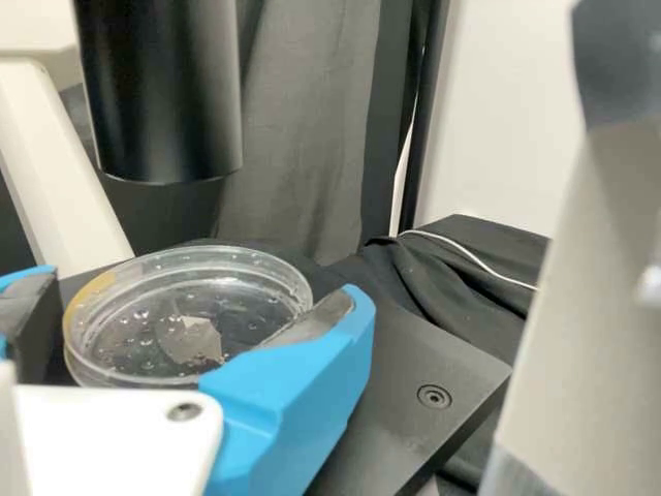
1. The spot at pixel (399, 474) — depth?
14.3 cm.
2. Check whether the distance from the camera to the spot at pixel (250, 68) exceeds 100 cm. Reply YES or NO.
NO
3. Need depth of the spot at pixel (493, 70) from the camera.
76.1 cm, roughly.
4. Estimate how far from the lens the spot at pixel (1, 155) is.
Estimated at 23.8 cm.
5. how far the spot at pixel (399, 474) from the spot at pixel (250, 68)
About 55.8 cm, straight-line.
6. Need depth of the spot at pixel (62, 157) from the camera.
I'd say 24.4 cm.
